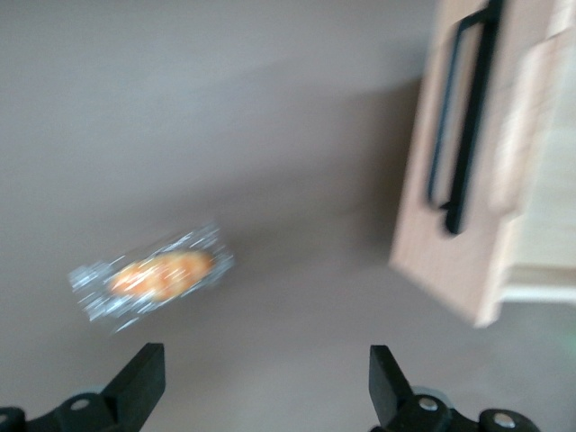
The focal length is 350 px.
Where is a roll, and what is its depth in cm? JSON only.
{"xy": [158, 274], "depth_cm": 50.2}
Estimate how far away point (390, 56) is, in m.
0.523
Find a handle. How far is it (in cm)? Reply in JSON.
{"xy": [468, 118], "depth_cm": 29.5}
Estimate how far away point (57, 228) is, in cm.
47.1
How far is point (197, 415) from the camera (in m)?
0.587
